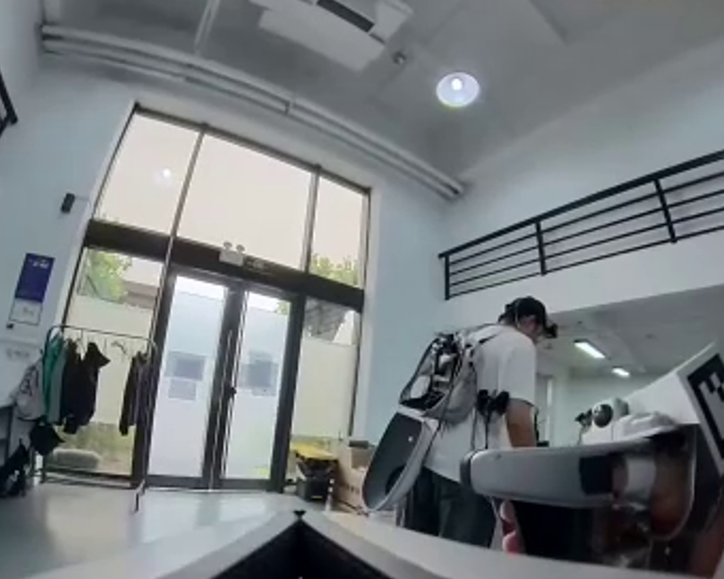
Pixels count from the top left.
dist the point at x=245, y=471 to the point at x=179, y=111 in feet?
Close to 14.1 feet.

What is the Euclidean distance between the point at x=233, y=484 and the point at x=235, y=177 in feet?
Just about 11.7 feet.

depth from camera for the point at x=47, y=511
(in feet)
I'd say 4.0 feet.

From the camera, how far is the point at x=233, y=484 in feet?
I'd estimate 9.1 feet.

